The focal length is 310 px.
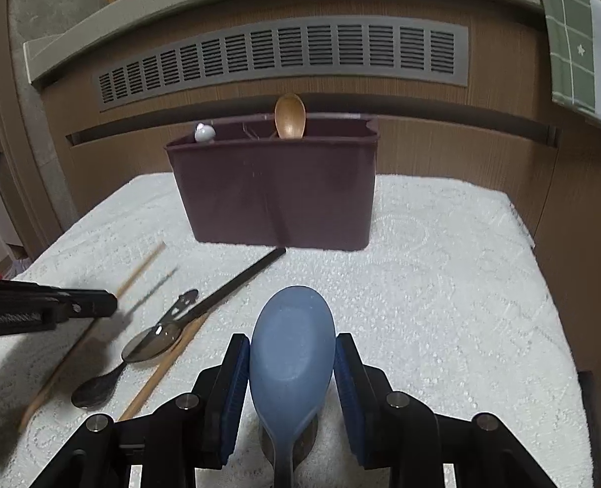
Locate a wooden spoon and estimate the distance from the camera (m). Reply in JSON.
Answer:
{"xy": [291, 116], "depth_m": 0.280}

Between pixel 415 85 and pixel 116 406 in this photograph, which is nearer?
pixel 116 406

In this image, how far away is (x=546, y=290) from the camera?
208mm

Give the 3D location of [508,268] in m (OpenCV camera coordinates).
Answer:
(0.192, 0.020, 0.235)

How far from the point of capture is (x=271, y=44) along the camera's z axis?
1.111 feet

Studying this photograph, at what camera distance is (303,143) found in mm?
225

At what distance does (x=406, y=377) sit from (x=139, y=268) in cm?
26.0

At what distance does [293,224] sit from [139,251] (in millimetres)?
173

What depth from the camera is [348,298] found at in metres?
0.23

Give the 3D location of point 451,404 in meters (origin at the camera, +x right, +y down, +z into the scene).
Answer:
(0.092, 0.094, 0.150)

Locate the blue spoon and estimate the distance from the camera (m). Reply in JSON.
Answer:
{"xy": [292, 365], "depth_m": 0.110}

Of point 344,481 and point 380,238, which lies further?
point 380,238

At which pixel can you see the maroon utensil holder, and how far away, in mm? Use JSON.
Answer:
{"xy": [278, 190], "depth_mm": 255}

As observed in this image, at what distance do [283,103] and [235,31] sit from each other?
17.5 centimetres

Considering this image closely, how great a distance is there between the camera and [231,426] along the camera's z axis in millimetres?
74

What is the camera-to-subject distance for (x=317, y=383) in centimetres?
10.6

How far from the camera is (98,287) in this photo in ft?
0.85

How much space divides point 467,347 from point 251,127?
280 mm

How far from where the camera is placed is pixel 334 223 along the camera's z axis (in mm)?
264
